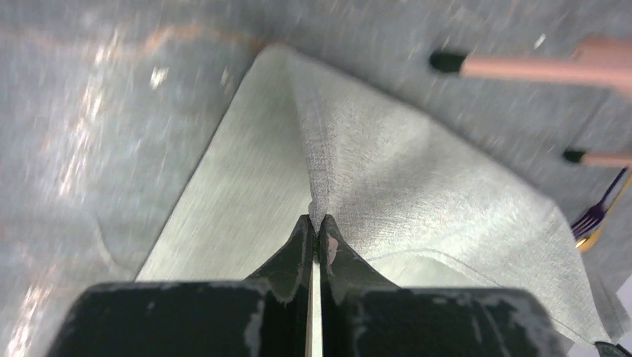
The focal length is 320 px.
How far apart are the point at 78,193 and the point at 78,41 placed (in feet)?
0.295

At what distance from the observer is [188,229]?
23.7cm

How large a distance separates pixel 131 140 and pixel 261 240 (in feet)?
0.401

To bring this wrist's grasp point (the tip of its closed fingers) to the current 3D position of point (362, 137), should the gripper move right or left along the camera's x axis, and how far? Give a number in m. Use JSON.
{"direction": "right", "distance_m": 0.033}

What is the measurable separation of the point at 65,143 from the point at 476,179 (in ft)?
1.079

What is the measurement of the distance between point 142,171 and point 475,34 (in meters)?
0.278

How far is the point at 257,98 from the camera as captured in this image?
218mm

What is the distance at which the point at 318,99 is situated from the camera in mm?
224

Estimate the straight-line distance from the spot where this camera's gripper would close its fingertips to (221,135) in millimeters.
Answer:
106

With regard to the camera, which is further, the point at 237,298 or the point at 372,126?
the point at 372,126

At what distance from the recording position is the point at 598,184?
46.1 cm

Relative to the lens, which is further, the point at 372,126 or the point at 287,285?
the point at 372,126

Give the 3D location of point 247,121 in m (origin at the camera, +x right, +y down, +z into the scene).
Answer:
(-0.051, -0.040, 0.221)

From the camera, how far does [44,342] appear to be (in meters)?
0.228

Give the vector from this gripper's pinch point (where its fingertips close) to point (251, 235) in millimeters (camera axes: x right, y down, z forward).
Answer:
(-54, 27, 111)

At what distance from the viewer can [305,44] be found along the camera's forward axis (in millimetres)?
216

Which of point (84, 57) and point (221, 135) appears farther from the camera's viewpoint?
point (221, 135)

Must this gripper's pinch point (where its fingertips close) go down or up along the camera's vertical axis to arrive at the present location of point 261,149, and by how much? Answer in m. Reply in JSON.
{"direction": "up", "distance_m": 0.041}

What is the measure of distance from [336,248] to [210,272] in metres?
0.194

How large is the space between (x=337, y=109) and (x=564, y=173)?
0.357 m

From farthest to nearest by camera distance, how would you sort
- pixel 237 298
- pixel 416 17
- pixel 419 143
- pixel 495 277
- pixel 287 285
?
1. pixel 495 277
2. pixel 419 143
3. pixel 416 17
4. pixel 287 285
5. pixel 237 298

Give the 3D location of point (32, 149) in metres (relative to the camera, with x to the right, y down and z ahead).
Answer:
(-0.162, -0.017, 0.179)

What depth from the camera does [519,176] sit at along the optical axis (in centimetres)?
37.5

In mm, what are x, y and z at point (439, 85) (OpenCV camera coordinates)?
(101, -81, 274)

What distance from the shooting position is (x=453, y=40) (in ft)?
0.858

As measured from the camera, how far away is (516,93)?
1.038ft

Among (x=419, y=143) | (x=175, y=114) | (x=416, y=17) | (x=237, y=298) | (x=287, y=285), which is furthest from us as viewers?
(x=419, y=143)
